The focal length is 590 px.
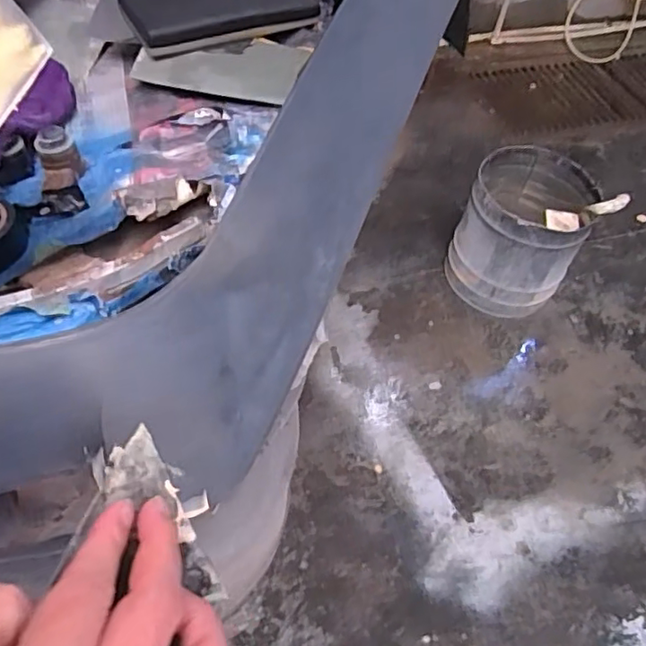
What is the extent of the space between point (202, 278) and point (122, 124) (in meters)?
0.183

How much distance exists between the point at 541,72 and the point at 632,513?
1.539 metres

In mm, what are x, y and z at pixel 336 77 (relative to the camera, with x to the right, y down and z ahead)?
(9, -165, 399)

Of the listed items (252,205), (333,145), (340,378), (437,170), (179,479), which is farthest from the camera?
(437,170)

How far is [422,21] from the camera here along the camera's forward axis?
513 millimetres

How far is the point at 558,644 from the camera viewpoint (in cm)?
98.1

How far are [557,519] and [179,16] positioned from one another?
106.2 centimetres

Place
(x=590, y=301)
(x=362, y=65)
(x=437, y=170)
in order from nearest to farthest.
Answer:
(x=362, y=65), (x=590, y=301), (x=437, y=170)

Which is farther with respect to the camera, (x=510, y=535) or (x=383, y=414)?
(x=383, y=414)

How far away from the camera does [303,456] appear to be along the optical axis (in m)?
1.171

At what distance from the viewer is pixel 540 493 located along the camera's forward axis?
114.4 cm

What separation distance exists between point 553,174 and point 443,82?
713 millimetres

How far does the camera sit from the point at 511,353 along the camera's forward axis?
1.334 m

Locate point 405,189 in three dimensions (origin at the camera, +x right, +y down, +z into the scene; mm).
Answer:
(229, -372, 1652)

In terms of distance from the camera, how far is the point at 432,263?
148.0 centimetres

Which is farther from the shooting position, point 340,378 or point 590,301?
point 590,301

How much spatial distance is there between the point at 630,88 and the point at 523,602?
1789 mm

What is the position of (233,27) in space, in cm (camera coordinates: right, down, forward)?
(-6.2, -20.6, 41.3)

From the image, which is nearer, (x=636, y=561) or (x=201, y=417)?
(x=201, y=417)

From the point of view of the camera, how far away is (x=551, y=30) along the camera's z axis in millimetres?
2015

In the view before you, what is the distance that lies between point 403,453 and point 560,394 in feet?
1.265

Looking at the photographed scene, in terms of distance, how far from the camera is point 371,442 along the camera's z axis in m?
1.182

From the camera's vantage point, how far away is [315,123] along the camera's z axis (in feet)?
1.204
